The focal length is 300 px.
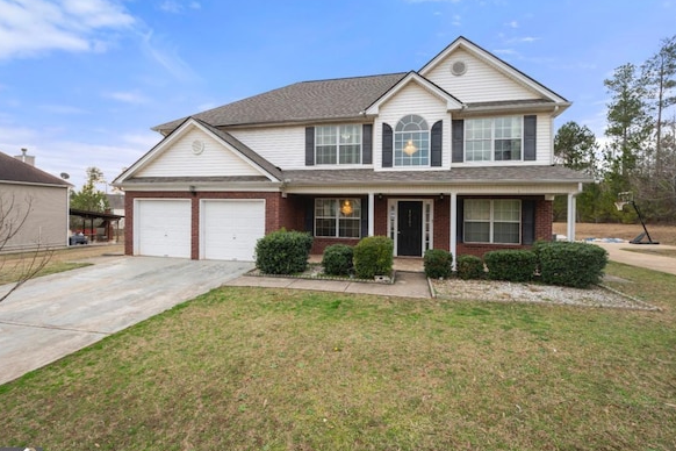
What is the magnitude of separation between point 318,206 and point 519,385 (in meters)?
10.6

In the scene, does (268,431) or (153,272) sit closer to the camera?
(268,431)

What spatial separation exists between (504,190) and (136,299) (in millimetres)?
10930

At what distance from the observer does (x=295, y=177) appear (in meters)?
12.1

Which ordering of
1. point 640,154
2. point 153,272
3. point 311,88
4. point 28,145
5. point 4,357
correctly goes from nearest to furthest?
point 4,357, point 153,272, point 311,88, point 28,145, point 640,154

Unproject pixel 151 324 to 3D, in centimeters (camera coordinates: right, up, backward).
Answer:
(-330, -175, -543)

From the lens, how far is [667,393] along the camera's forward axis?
3.43 meters

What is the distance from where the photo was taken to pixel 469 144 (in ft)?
37.4

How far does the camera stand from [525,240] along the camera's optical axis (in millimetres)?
11392

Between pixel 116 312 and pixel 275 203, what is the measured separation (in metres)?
6.18

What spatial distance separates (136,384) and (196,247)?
9.06 metres

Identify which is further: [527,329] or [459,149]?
[459,149]

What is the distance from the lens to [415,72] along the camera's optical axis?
11156 mm

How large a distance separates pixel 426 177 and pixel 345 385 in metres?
8.59

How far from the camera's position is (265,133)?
13.4 metres

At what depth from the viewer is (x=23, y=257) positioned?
13.1 meters

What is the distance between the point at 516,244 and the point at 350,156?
733cm

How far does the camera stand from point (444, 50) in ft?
38.5

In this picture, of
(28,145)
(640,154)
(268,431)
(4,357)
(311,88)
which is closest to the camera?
(268,431)

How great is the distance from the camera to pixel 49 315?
5.88m

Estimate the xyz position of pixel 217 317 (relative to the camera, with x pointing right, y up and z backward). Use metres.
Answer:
(-2.28, -1.75, -5.81)

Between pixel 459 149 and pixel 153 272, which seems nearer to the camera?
pixel 153 272

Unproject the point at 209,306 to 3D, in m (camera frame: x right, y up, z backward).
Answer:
(-2.73, -1.71, -6.50)
